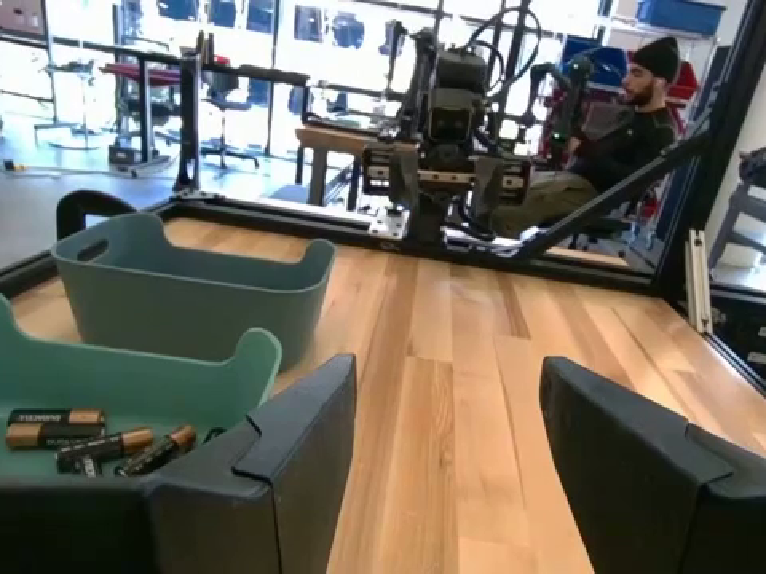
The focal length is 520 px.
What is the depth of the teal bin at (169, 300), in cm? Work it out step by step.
Actual size ≈ 18.6 cm
Edge pixels: (60, 270), (320, 307)
Size in the image = √((320 − 60)² + (307 − 270)²) = 263 px
Distance from the camera = focal length × actual size ÷ size in the image = 520 × 18.6 ÷ 263 = 36.8 cm
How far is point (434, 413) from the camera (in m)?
0.402
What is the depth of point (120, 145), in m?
3.627
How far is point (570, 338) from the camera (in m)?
0.575
